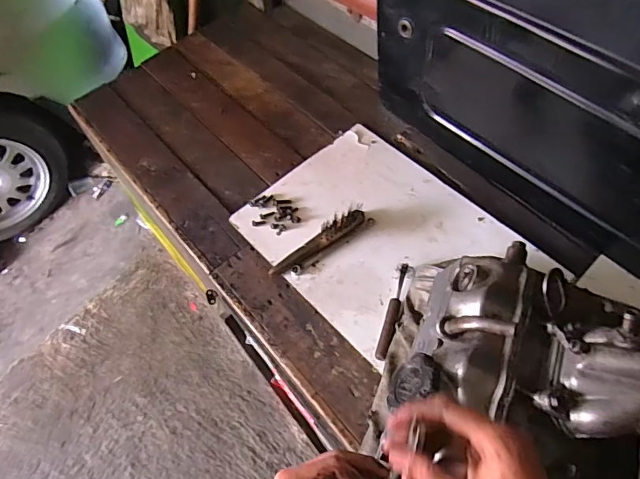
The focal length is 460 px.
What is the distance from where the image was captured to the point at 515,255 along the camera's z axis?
53.9 centimetres

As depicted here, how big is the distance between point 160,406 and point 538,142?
1.21 m

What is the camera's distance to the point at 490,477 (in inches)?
11.23

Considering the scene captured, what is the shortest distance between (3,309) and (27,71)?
2.736 ft

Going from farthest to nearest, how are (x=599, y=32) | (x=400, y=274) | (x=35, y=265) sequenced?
(x=35, y=265) > (x=400, y=274) > (x=599, y=32)

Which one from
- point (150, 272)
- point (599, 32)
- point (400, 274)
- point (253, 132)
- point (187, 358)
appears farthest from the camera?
point (150, 272)

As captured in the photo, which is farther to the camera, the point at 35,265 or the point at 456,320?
the point at 35,265

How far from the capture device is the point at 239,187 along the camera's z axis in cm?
93.0

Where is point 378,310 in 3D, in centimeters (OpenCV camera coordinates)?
(9.8, 11.9, 76.6)

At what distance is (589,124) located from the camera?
825mm

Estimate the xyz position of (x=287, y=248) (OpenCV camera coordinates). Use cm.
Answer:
(-6.1, 1.7, 84.7)

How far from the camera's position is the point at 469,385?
1.332 feet

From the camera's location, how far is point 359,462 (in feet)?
1.28

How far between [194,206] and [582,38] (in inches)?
27.50

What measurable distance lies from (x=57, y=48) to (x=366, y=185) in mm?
1257

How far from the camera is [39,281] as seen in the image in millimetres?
1695

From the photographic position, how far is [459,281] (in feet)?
1.57

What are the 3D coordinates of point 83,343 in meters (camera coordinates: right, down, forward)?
(-0.740, 0.328, 1.435)

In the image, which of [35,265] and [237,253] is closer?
[237,253]

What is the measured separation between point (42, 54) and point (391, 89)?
1.22 metres

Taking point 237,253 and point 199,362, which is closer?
point 237,253

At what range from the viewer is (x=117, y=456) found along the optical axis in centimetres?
127.3

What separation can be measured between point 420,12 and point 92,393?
1.34 metres
